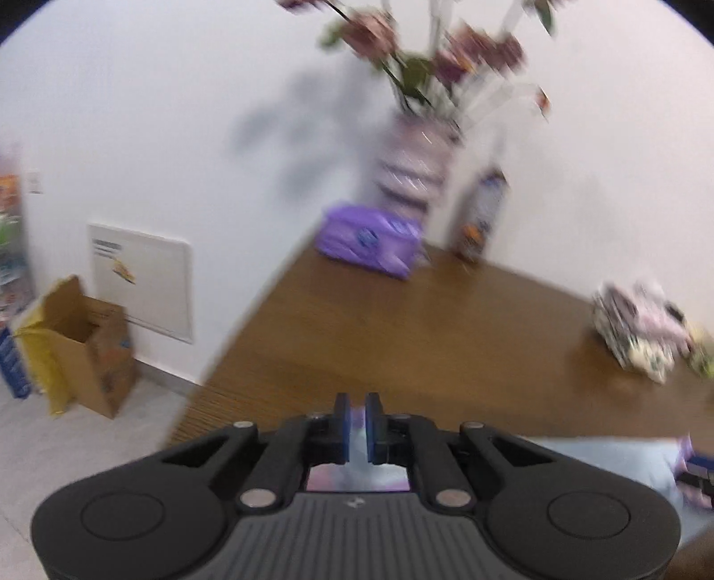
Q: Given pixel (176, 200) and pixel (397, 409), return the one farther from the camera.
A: pixel (176, 200)
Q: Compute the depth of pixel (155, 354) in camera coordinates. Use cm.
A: 98.6 cm
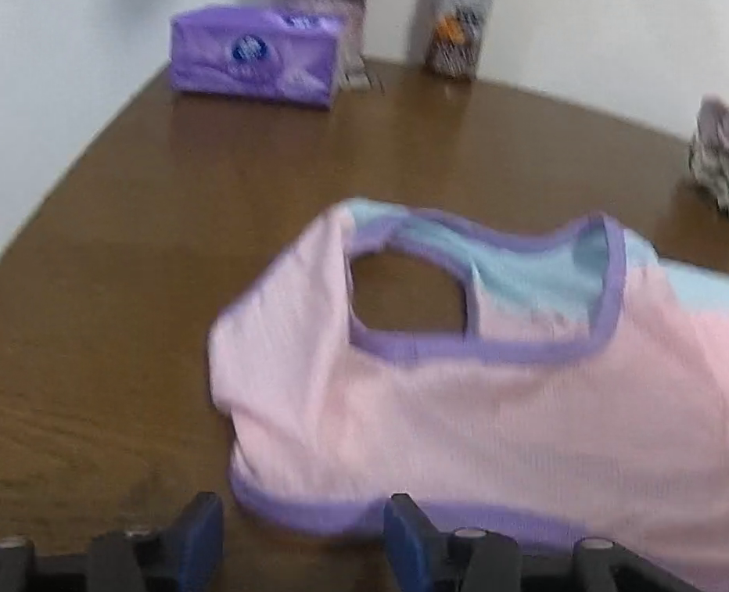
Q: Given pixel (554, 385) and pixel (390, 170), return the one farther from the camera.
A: pixel (390, 170)
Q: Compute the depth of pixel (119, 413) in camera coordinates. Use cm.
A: 19.2 cm
